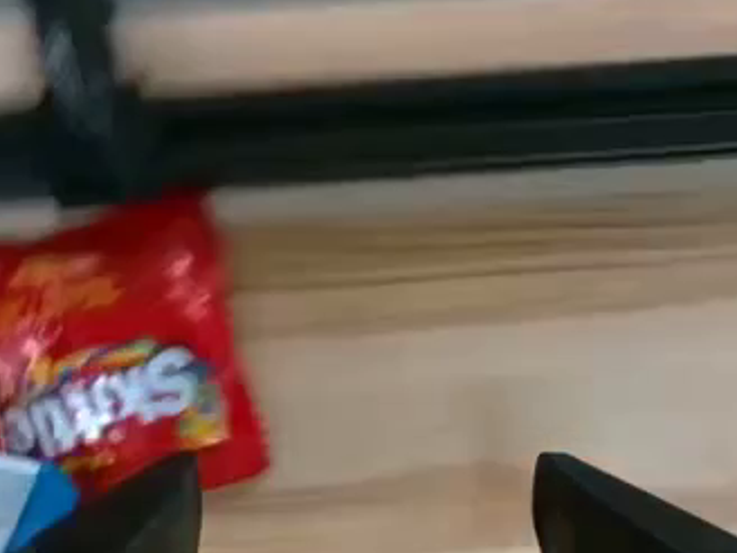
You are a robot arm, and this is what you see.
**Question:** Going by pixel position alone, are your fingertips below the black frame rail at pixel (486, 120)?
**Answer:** Yes.

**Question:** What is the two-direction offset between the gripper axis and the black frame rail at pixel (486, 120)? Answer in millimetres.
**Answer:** The gripper should go 31mm right and 51mm up.

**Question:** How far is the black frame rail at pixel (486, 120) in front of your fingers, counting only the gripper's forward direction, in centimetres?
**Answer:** About 8.4cm.

